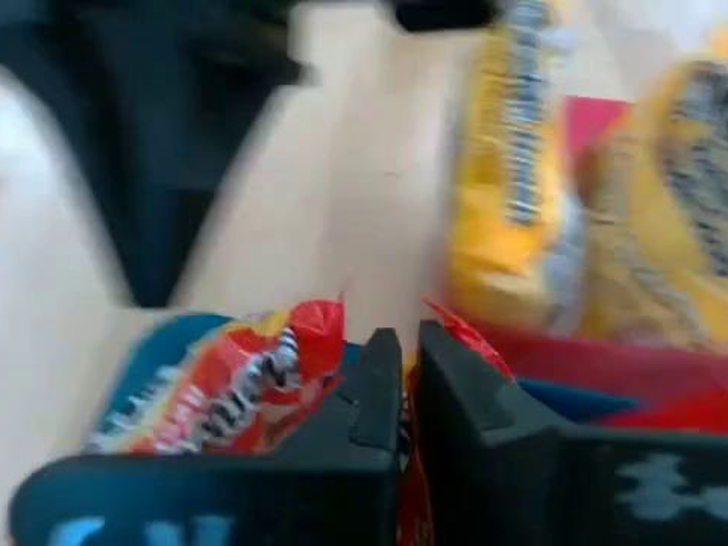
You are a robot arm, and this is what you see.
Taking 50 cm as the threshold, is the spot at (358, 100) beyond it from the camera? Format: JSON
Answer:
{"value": false}
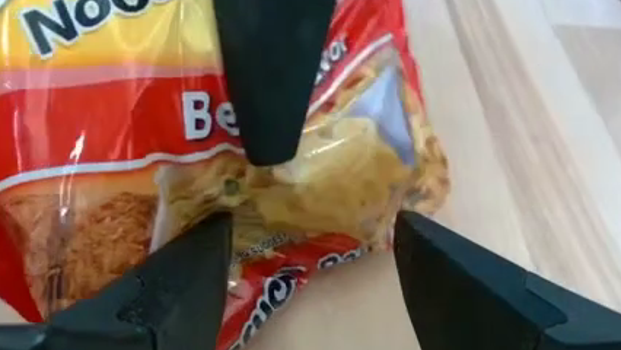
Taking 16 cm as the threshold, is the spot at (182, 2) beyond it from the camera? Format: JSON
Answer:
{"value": false}
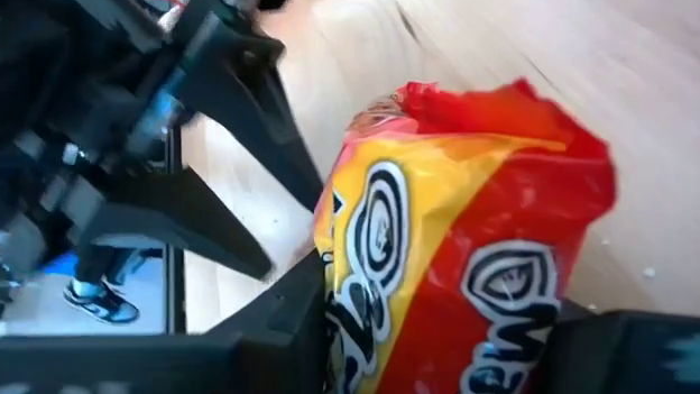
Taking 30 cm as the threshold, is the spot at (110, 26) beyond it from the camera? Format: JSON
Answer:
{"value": false}
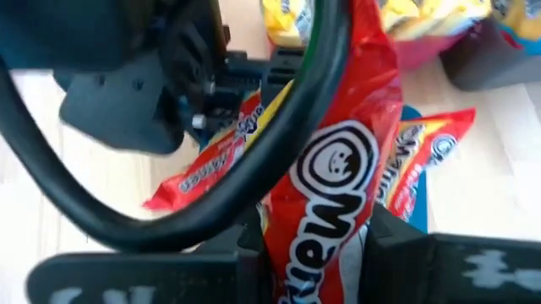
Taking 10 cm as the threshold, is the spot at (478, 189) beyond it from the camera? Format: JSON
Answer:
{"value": true}
